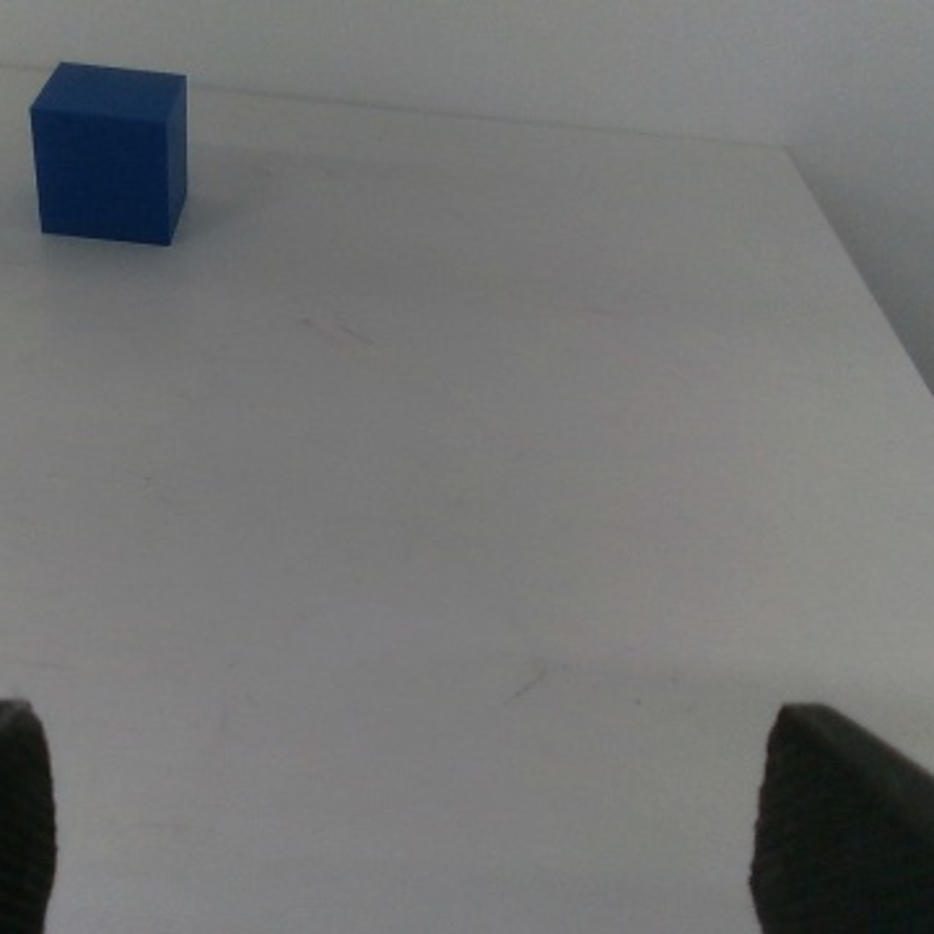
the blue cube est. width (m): 0.058
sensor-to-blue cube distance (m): 0.449
